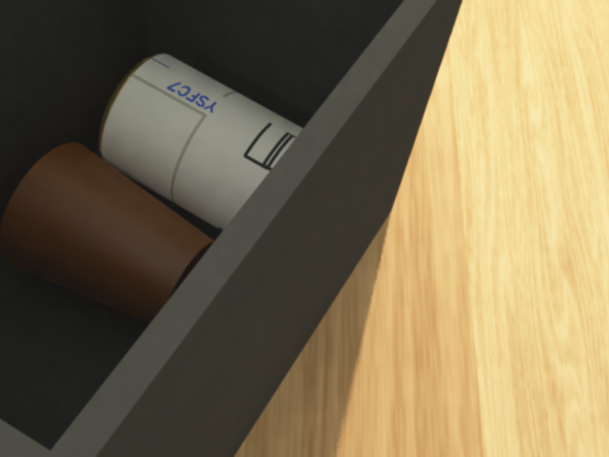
1. Tell me how far into the scene the can at 191,138 sits, measured from the camera.
1. 18in
2. 8in
3. 4in
1. 18in
2. Determine whether the cup at 98,233 is positioned at a distance of less than 40in from the camera.
1. Yes
2. No
1. Yes
3. Order point 105,271 and point 356,327 by distance to the camera: which is closest?
1. point 105,271
2. point 356,327
1. point 105,271
4. How much distance separates the camera from point 108,143?
1. 19in
2. 32in
3. 11in
4. 6in
1. 19in
5. Find the distance between point 106,96 and the camera.
1. 12in
2. 21in
2. 21in
6. What's the range from the camera to point 88,202?
1. 9in
2. 18in
2. 18in
7. How much distance separates the camera from point 303,443?
1. 9in
2. 18in
3. 38in
2. 18in
8. What's the range from the camera to point 280,448?
1. 55in
2. 32in
3. 18in
4. 10in
3. 18in
